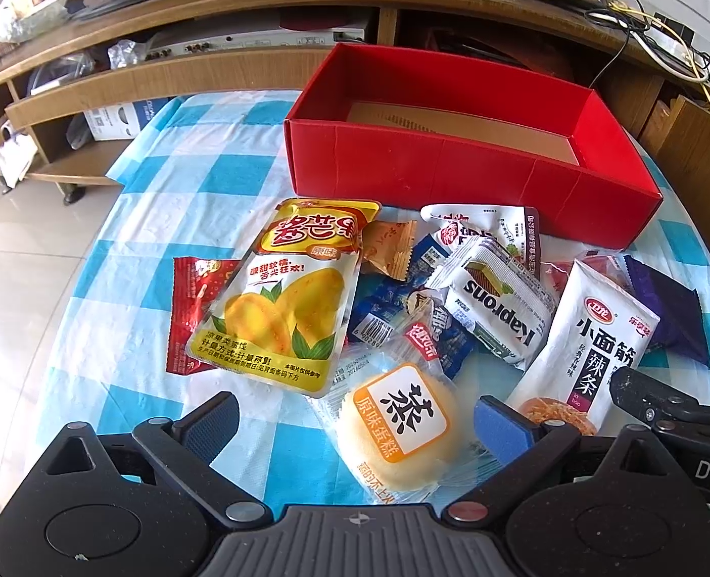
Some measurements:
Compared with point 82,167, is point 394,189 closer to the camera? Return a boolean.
True
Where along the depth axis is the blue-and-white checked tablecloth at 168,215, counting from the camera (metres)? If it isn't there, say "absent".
0.270
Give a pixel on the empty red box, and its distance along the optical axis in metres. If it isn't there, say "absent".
466,170, 0.238 metres
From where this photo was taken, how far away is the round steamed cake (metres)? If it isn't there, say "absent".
0.145
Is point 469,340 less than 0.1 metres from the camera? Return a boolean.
False
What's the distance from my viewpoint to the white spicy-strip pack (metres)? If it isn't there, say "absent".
0.184
